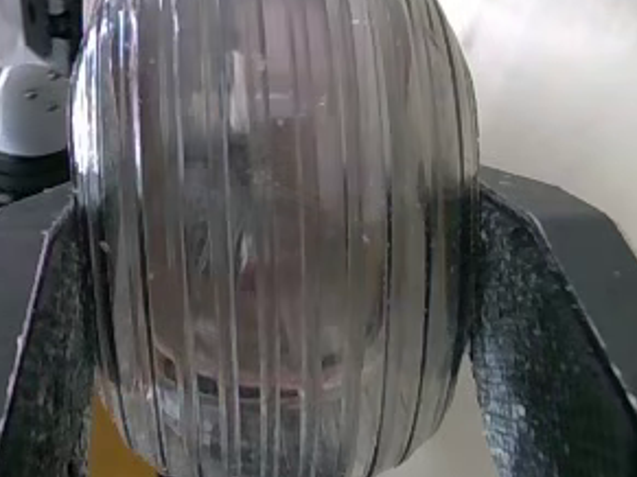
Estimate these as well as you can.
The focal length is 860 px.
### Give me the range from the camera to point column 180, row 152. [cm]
I'd estimate 8.5 centimeters.

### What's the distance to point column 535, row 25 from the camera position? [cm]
23.8 centimeters or so.

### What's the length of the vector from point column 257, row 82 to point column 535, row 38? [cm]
About 17.1 centimeters, straight-line.

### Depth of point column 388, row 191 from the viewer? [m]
0.081 meters from the camera.

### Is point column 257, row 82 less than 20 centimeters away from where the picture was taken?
yes

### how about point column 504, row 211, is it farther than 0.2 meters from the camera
no

